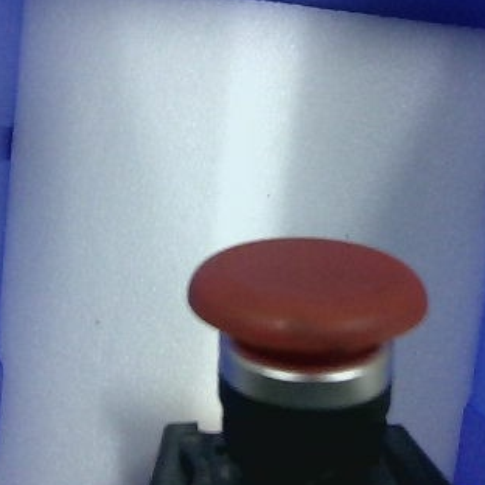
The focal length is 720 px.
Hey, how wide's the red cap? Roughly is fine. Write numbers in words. Four centimetres
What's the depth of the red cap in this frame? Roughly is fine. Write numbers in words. Thirteen centimetres
